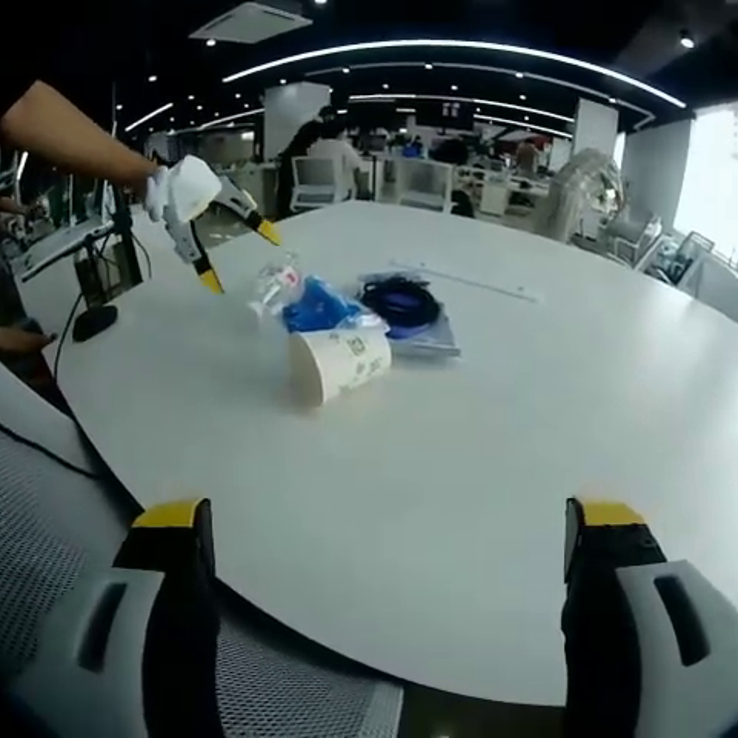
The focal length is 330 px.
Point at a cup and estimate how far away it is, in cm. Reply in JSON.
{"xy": [339, 360], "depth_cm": 28.7}
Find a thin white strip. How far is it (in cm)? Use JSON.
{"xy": [568, 134], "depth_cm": 387.1}
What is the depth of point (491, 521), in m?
0.22
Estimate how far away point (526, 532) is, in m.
0.21
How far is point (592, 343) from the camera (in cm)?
43.3
